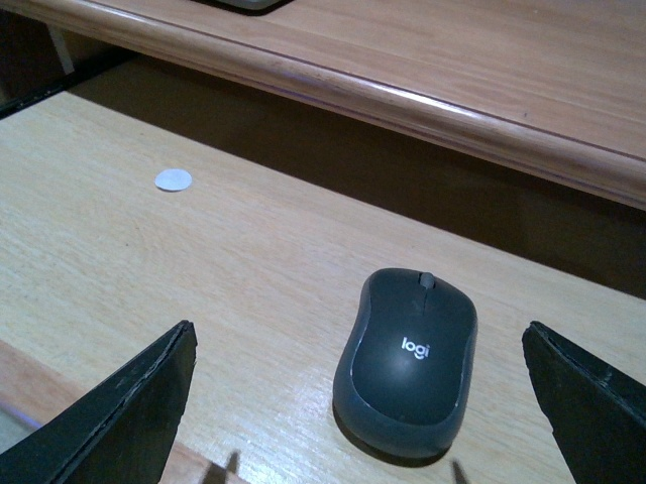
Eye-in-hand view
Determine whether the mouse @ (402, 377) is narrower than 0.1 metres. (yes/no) Yes
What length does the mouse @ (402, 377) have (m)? 0.086 metres
